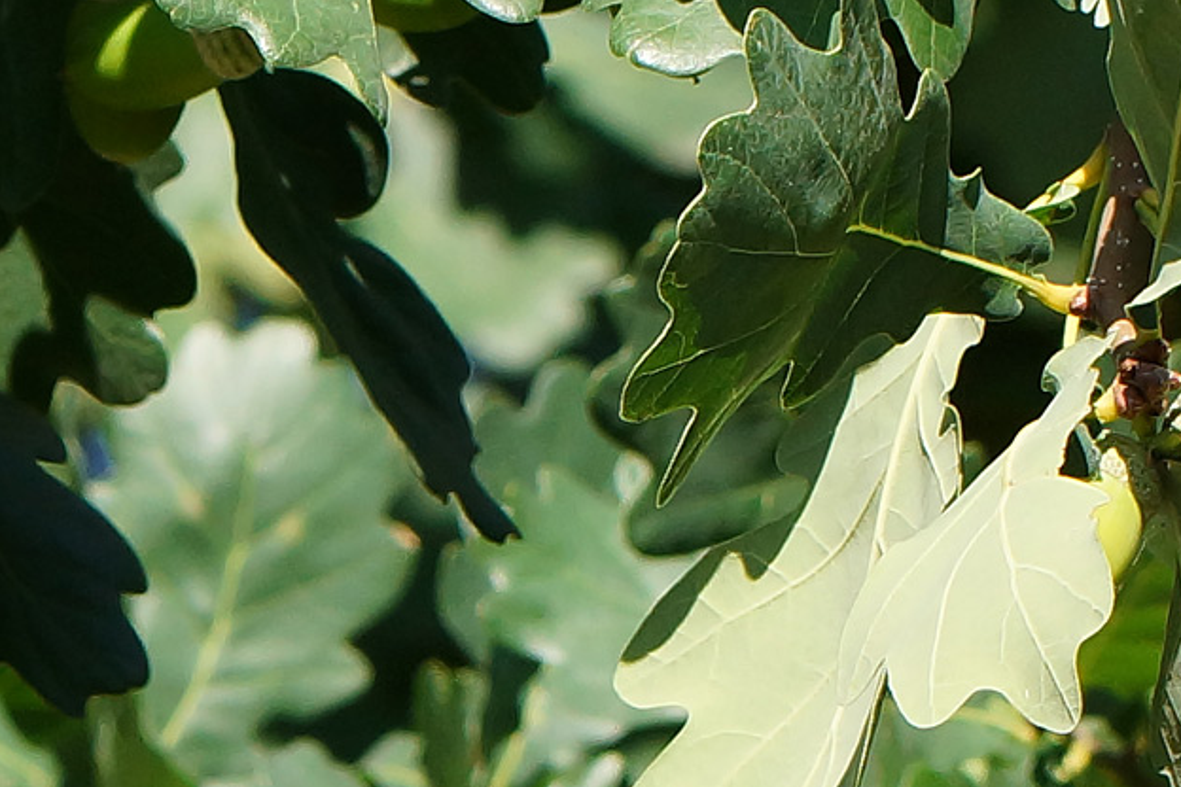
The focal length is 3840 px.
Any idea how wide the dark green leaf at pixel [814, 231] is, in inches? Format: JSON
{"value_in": 1.5}
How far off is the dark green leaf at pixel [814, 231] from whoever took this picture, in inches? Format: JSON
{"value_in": 17.2}
